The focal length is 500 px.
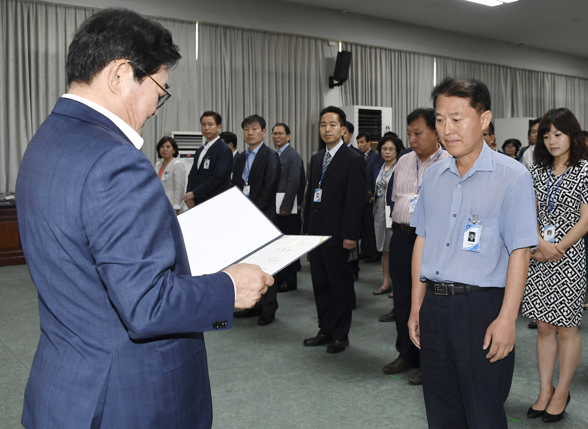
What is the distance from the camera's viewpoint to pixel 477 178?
5.26ft

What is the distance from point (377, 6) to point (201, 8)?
288 centimetres

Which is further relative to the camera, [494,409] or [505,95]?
[505,95]

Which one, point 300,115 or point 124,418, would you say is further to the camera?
point 300,115

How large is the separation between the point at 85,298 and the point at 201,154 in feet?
13.9

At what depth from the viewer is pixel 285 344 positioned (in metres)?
3.51

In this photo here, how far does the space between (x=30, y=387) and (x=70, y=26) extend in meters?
6.65

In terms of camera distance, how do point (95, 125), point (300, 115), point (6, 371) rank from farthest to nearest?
point (300, 115), point (6, 371), point (95, 125)

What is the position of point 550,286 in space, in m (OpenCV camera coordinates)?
(1.25, 0.35, 2.44)

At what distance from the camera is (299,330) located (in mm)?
3812

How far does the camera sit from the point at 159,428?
3.25ft

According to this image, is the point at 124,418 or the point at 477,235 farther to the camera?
the point at 477,235

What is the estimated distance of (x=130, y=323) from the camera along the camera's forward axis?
0.88 meters

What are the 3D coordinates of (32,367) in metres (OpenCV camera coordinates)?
(-0.53, 0.31, 1.02)

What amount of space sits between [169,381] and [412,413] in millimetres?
1797

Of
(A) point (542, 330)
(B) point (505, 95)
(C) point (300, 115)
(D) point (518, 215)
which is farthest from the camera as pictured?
(B) point (505, 95)

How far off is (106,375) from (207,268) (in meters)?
0.43

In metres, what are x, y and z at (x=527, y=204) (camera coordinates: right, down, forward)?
(0.70, -0.03, 1.51)

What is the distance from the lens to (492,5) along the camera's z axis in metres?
7.98

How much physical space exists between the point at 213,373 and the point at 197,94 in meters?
5.28

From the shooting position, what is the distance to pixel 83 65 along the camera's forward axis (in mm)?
964

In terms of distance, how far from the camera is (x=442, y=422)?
5.47 ft

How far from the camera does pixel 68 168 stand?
87 centimetres
